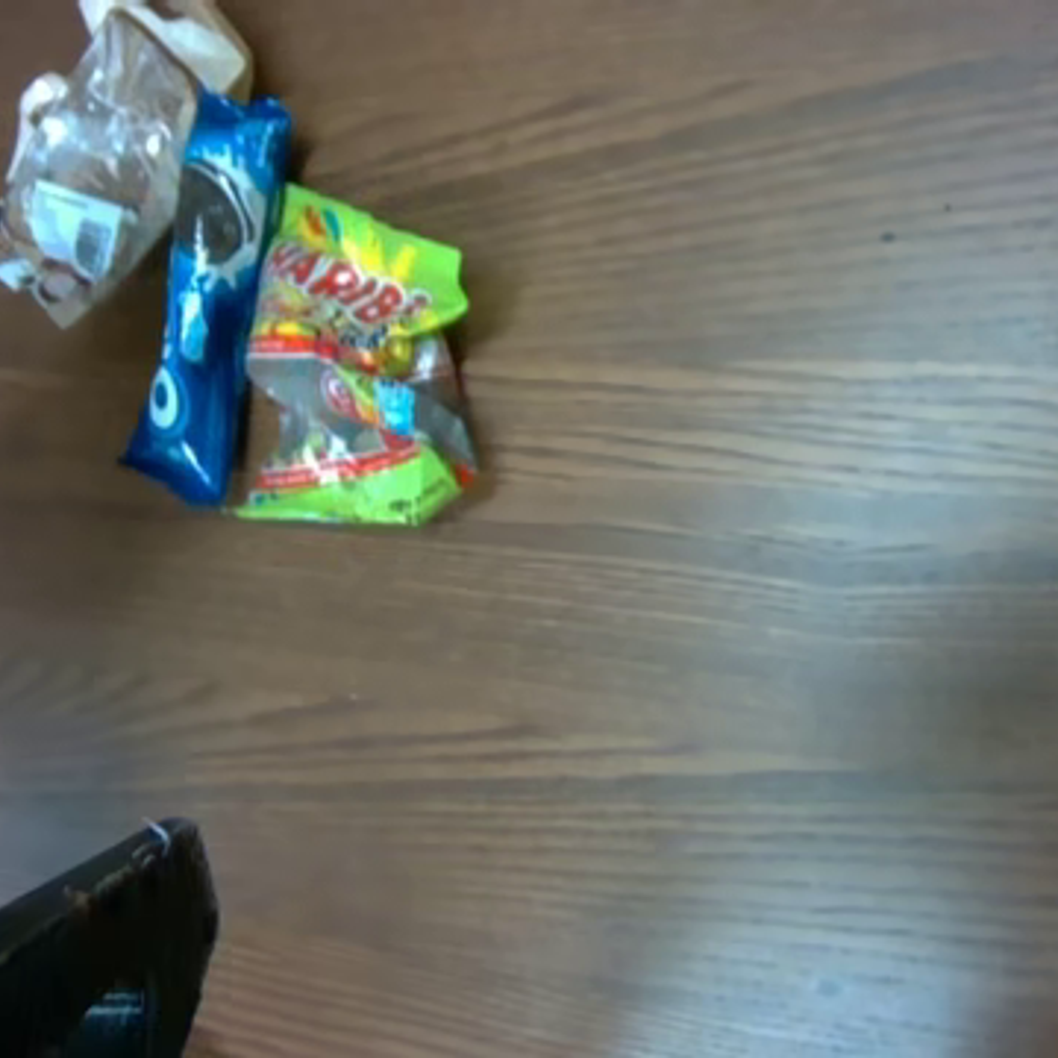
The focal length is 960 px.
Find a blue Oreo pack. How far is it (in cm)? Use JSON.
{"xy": [180, 451], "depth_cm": 45.3}
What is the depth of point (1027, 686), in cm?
36.9
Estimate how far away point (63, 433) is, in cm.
52.4
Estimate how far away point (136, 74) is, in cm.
46.7
